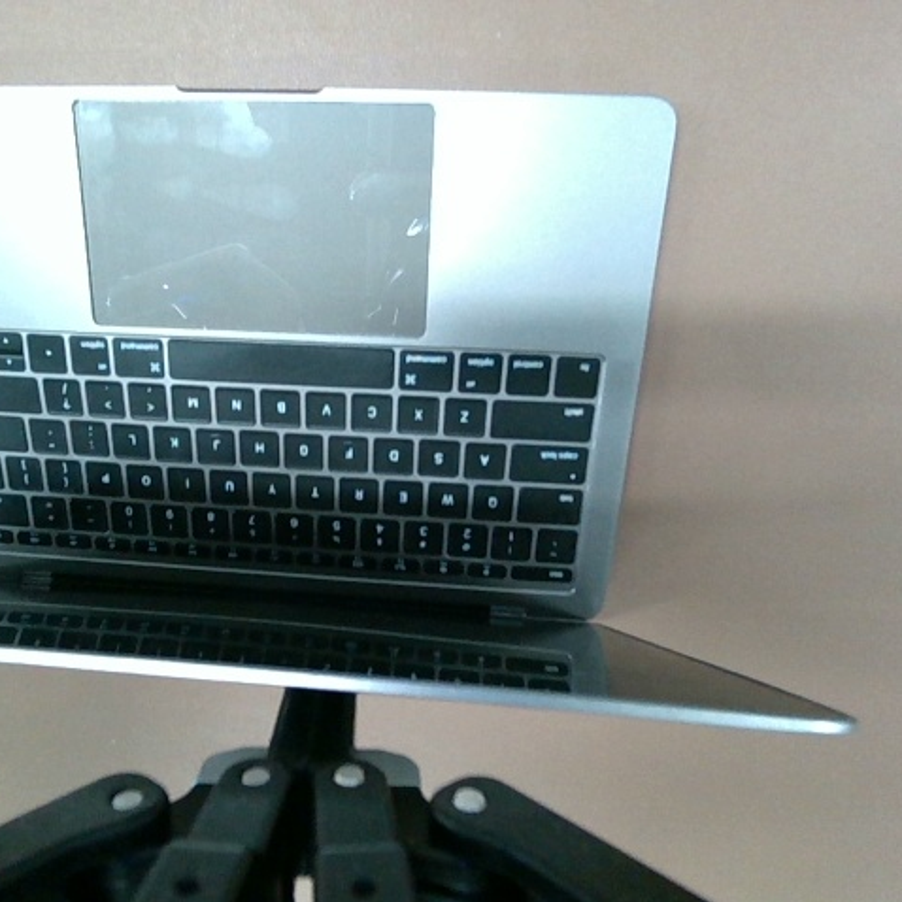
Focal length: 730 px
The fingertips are 16.1 cm off the table.
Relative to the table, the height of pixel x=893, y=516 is 0.0 cm.
